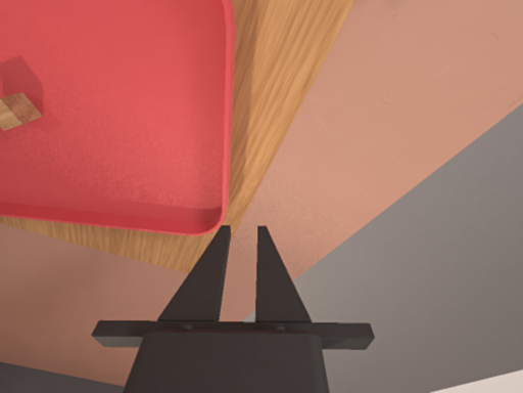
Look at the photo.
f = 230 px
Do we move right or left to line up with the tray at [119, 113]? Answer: Left.
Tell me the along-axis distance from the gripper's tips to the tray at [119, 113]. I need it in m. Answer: ~0.087 meters.
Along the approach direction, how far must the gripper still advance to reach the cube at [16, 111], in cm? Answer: ~7.3 centimeters.
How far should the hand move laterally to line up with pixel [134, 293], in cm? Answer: 18.3 centimeters to the left.
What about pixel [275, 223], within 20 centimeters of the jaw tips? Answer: Yes.
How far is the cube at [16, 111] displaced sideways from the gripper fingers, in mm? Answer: 170 millimeters to the left.
